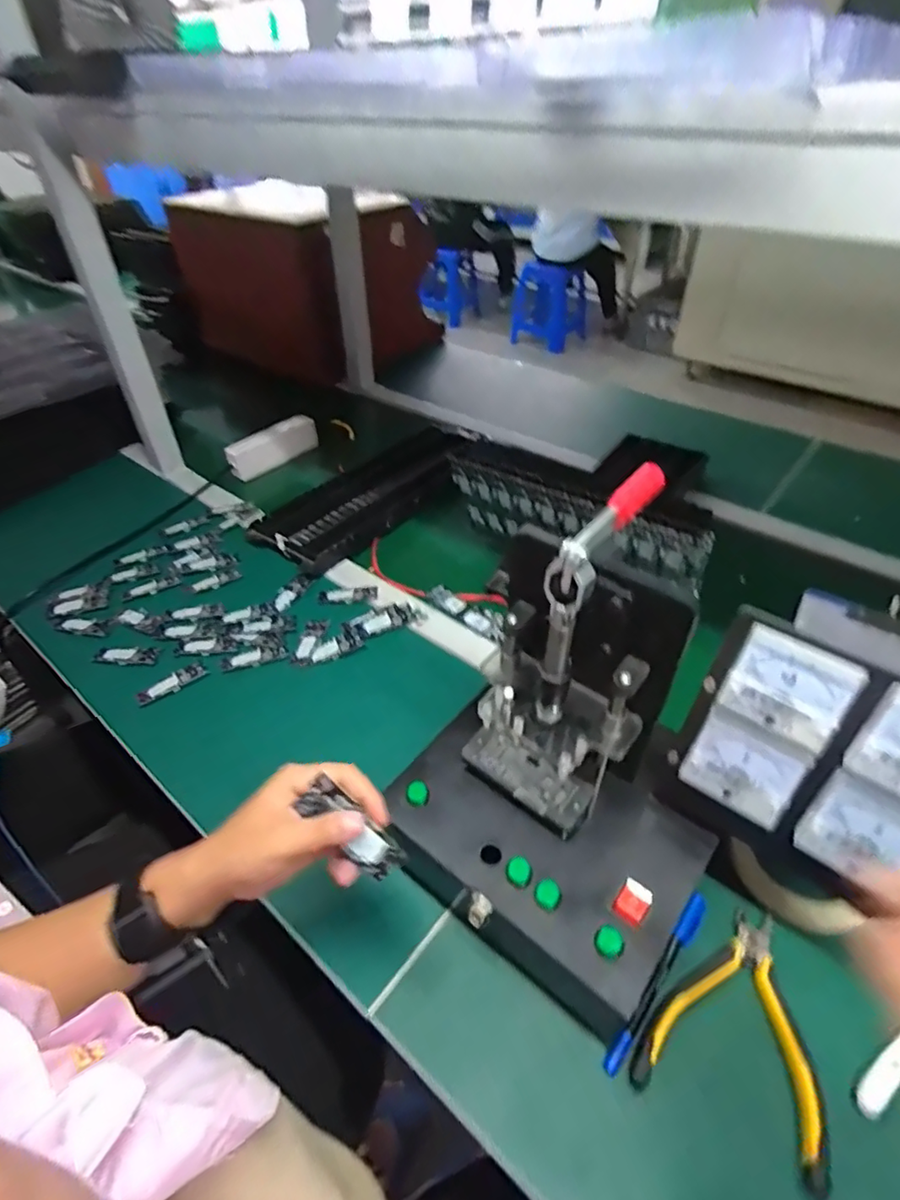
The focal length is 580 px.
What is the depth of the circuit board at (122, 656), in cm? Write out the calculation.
Opposite edges: (95, 656), (157, 656)
True size across the line of sight ~ 6.9 cm
Size in the image = 157 - 95 = 62 px
Depth = focal length * true size / size in the image = 580 * 6.9 / 62 = 64.5 cm
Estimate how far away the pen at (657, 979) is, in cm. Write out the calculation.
Opposite edges: (703, 896), (608, 1075)
True size across the line of sight ~ 14.1 cm
Size in the image = sqrt((703 - 608)**2 + (1075 - 896)**2) = 203 px
Depth = focal length * true size / size in the image = 580 * 14.1 / 203 = 40.3 cm
